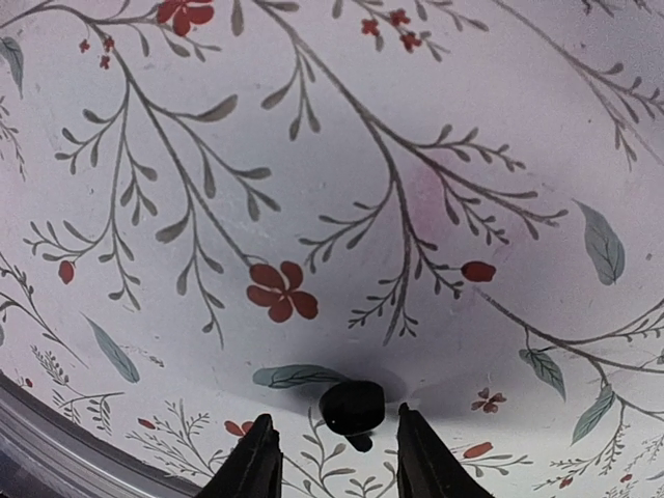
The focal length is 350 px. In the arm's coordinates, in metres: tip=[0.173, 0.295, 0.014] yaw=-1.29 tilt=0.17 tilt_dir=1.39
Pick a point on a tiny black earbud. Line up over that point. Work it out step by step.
Tiny black earbud: at (351, 407)
Spot straight below the gripper: (337, 427)
Offset right in the image: about 0.004 m
Offset up in the image: about 0.008 m
Image right, in the arm's axes = (cos(yaw), sin(yaw)) = (cos(-1.29), sin(-1.29)) = (0.277, -0.961)
Image up, in the arm's axes = (-sin(yaw), cos(yaw)) = (0.961, 0.277)
Move = offset right * image right + offset up * image up = 0.004 * (0.277, -0.961) + 0.008 * (0.961, 0.277) = (0.009, -0.002) m
Goal = tip + move = (0.173, 0.295) + (0.009, -0.002) = (0.182, 0.293) m
Length of the move = sqrt(0.009^2 + (-0.002)^2) = 0.009 m
Lined up before the move (within 0.02 m)? 0.009 < 0.02, so yes
